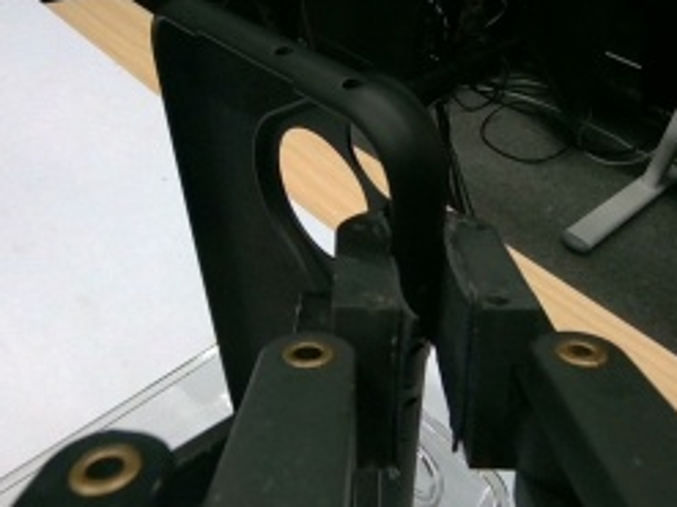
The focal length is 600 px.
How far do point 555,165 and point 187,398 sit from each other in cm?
151.3

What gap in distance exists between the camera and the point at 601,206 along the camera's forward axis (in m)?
1.421

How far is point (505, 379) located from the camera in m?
0.076

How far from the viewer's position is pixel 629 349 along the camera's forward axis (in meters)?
0.330

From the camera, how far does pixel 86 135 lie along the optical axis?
1.350 feet

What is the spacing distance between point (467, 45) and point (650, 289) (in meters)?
0.957

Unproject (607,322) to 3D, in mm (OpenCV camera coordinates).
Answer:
(158, 40, 345)

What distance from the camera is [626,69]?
5.618ft

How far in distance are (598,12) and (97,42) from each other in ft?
4.845

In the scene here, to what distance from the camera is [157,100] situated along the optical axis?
453 millimetres

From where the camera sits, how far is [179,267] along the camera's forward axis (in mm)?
327

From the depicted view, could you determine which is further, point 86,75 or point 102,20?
point 102,20

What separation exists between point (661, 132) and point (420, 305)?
1.895m

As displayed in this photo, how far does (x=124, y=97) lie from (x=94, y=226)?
0.150m

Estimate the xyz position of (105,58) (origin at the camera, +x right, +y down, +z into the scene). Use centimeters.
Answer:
(-19.4, -16.3, 49.6)

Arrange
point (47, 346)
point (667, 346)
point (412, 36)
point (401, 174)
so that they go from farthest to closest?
point (412, 36) > point (667, 346) > point (47, 346) > point (401, 174)

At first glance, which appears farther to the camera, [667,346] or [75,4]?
[667,346]

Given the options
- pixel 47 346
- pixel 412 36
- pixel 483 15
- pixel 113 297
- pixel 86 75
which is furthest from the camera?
pixel 483 15

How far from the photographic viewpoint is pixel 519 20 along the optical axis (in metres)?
1.829

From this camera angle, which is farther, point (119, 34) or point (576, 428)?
point (119, 34)

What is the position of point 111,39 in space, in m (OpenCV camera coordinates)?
(-0.214, -0.202, 0.559)

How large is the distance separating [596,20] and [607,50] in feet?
0.302

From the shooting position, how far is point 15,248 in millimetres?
329
